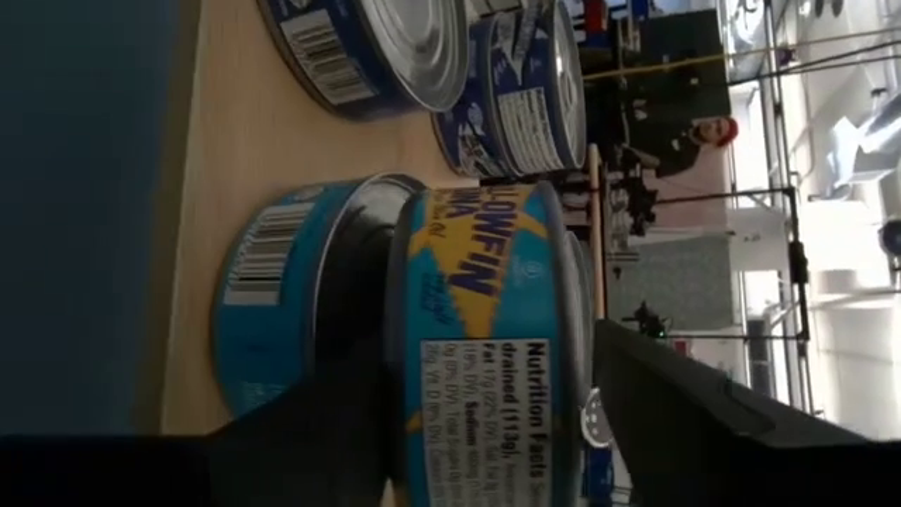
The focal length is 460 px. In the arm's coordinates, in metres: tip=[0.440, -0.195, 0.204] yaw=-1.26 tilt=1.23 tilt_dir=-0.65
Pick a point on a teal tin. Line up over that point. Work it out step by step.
Teal tin: pixel (486, 358)
Spot straight below the gripper: (282, 336)
Gap right in the image: about -0.025 m (measured parallel to the ground, though from here the point appears right of the landing spot)
Gap up in the image: about -0.006 m
Image right, in the arm's axes = (cos(yaw), sin(yaw)) = (cos(-1.26), sin(-1.26)) = (0.306, -0.952)
Image up, in the arm's axes = (-sin(yaw), cos(yaw)) = (0.952, 0.306)
Move = gap right * image right + gap up * image up = -0.025 * (0.306, -0.952) + (-0.006) * (0.952, 0.306) = (-0.013, 0.022) m
Target = tip + move = (0.440, -0.195) + (-0.013, 0.022) = (0.427, -0.173) m
Distance to move = sqrt((-0.013)^2 + 0.022^2) = 0.026 m
Lined up before moving (within 0.02 m)? 0.026 >= 0.02, so no
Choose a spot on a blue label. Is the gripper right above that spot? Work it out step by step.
Blue label: pixel (320, 26)
Spot straight below the gripper: (282, 336)
Gap right in the image: about -0.018 m (measured parallel to the ground, though from here the point appears right of the landing spot)
Gap up in the image: about 0.085 m
Image right, in the arm's axes = (cos(yaw), sin(yaw)) = (cos(-1.26), sin(-1.26)) = (0.306, -0.952)
Image up, in the arm's axes = (-sin(yaw), cos(yaw)) = (0.952, 0.306)
Move = gap right * image right + gap up * image up = -0.018 * (0.306, -0.952) + 0.085 * (0.952, 0.306) = (0.075, 0.043) m
Target = tip + move = (0.440, -0.195) + (0.075, 0.043) = (0.515, -0.152) m
Distance to move = sqrt(0.075^2 + 0.043^2) = 0.086 m
Lined up (within 0.02 m)? 0.086 >= 0.02, so no
